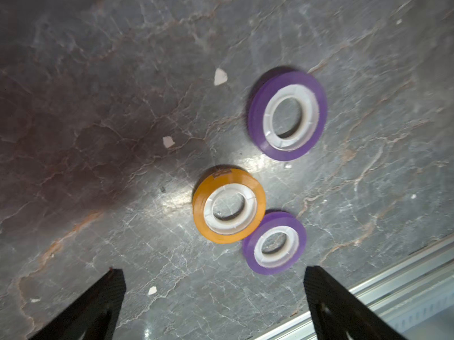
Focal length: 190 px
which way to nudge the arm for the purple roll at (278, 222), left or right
right
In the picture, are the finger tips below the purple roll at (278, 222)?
yes
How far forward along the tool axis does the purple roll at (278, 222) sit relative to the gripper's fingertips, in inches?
2.1 inches
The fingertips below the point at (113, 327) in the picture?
no
